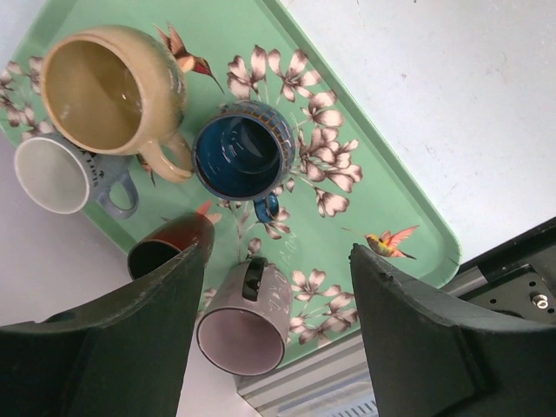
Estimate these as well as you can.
> Direction in the image for moving the handle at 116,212 to the dark blue mug at 244,149? Answer up or down.
up
> Across the image, toward the tan mug at 115,91, which way does the dark blue mug at 244,149 need to go? Left or right?
left
> Which vertical direction in the frame gets the tan mug at 115,91 over to the green flowered tray at 348,182?
down
